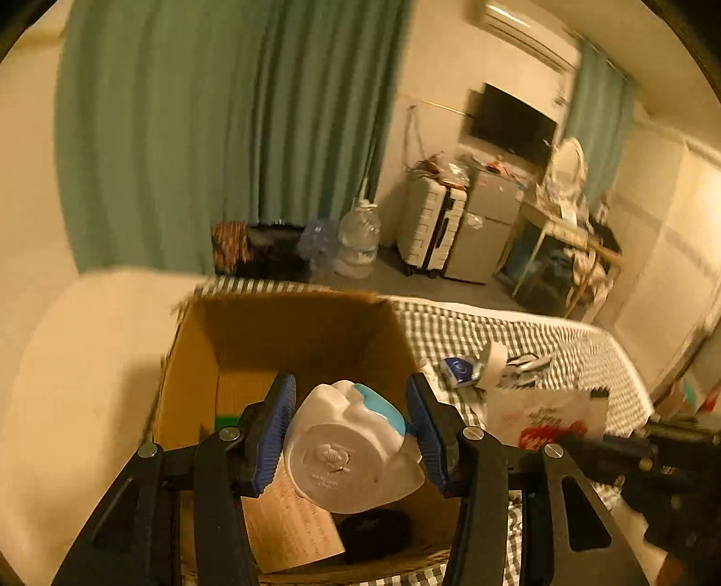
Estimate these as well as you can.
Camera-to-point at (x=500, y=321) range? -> 0.58 metres
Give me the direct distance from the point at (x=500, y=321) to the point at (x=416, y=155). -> 1.52 metres
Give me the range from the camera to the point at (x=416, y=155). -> 1.74 metres
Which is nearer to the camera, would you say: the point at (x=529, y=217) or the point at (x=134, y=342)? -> The point at (x=134, y=342)
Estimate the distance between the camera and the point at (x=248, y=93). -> 1.31 metres
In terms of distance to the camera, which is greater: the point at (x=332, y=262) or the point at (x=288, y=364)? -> The point at (x=332, y=262)
